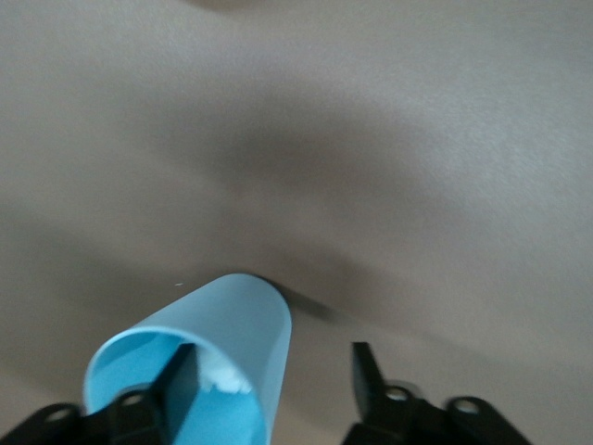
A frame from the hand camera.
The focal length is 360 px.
Q1. Operator question: how far should I jog the arm left/right and up/down to center on the light-blue cup @ (235,317)?
A1. left: 1.6cm, then up: 2.2cm

